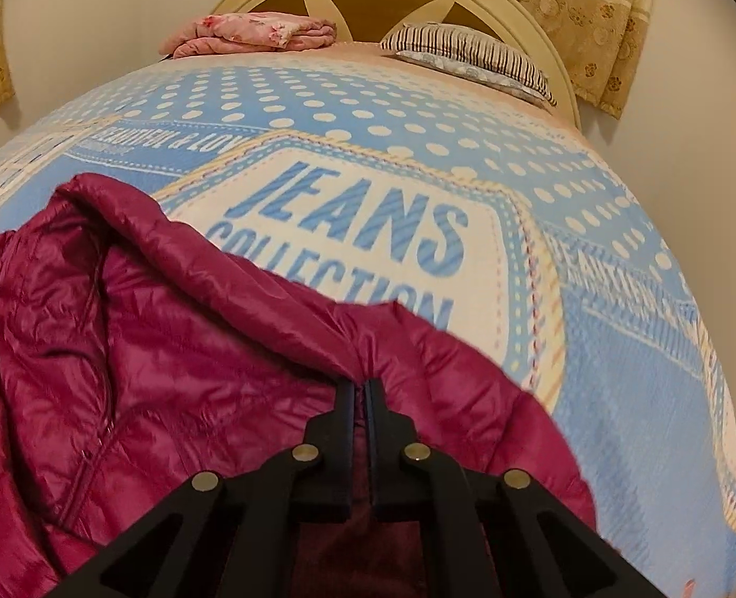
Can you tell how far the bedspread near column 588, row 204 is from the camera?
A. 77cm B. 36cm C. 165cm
B
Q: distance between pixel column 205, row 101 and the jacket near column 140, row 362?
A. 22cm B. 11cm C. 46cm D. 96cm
C
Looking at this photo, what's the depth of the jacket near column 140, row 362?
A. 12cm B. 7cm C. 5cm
A
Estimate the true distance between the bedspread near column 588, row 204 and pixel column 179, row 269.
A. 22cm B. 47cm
B
